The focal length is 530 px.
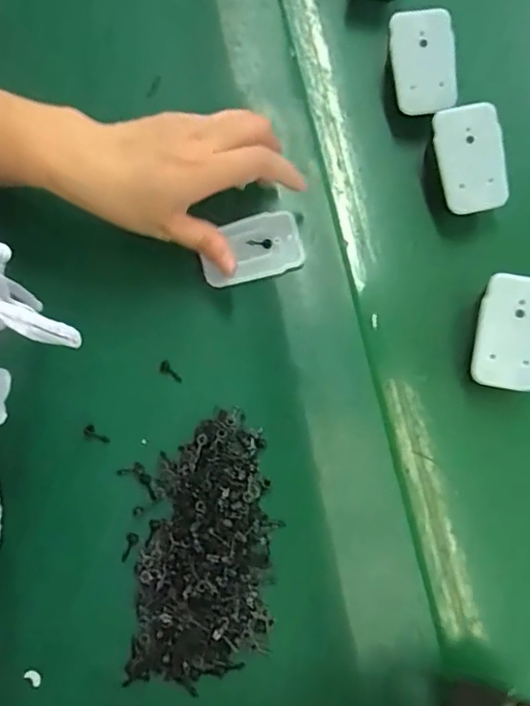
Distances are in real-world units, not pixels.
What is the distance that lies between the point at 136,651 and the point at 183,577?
5.2 centimetres

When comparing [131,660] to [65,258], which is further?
[65,258]

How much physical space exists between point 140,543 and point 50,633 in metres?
0.075

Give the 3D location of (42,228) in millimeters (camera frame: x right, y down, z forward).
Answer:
(-145, -82, 350)

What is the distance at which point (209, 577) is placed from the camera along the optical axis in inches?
12.44

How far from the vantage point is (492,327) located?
1.076 feet

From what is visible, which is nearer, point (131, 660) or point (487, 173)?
point (131, 660)

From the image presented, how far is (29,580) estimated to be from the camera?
1.078 ft

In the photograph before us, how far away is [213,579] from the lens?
31.6cm

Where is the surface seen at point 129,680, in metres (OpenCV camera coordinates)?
(-0.080, 0.195, 0.314)

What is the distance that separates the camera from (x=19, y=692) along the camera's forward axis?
315 millimetres

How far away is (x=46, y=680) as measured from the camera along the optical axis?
31.7cm

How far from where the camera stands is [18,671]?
31.7cm

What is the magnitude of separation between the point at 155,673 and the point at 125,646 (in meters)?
0.024

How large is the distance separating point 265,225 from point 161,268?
0.078 m

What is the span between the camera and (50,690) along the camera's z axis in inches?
12.44

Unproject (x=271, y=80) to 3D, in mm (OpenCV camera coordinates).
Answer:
(5, -204, 402)

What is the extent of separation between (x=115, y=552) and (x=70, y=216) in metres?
0.217

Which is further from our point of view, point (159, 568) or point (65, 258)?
point (65, 258)

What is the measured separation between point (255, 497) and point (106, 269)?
7.18 inches

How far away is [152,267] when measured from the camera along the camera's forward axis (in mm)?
366
